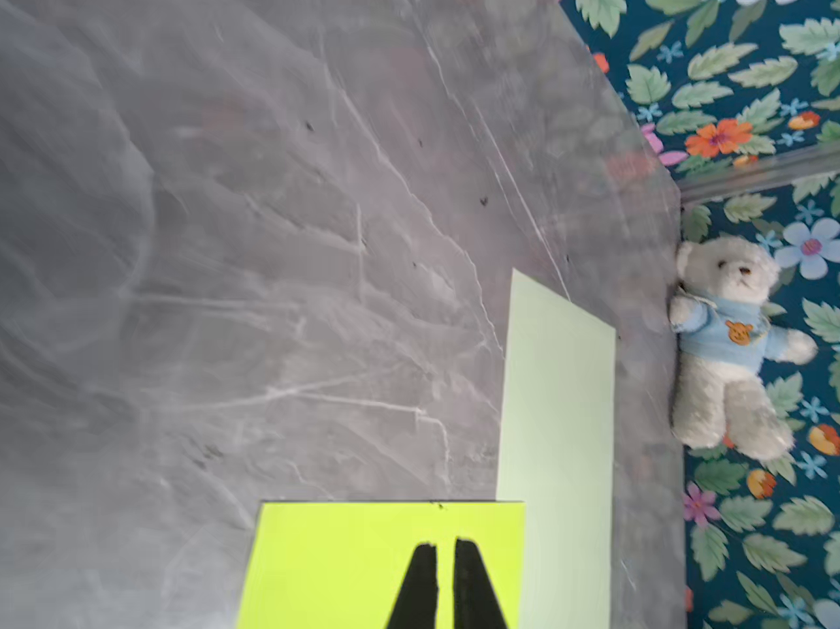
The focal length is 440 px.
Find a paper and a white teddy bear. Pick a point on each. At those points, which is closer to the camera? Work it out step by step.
Paper: at (554, 474), depth ≈ 38.4 cm
White teddy bear: at (729, 271), depth ≈ 65.4 cm
Compare the depths: 38.4 < 65.4
Answer: paper
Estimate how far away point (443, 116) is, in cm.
29.9
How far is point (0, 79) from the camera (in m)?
0.14
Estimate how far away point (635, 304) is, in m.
0.56
